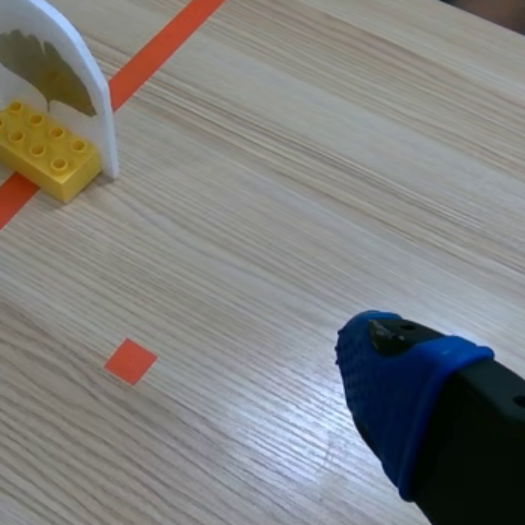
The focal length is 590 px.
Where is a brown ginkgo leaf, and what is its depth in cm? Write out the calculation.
Pixel: (30, 57)
Edge pixels: (3, 33), (95, 115)
Size in the image = √((95 - 3)² + (115 - 33)²) = 123 px
Real size ≈ 6.2 cm
Depth = focal length × real size / size in the image = 590 × 6.2 / 123 = 29.7 cm
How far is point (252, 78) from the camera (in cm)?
40.7
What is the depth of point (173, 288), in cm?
32.5
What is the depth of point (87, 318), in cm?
31.2
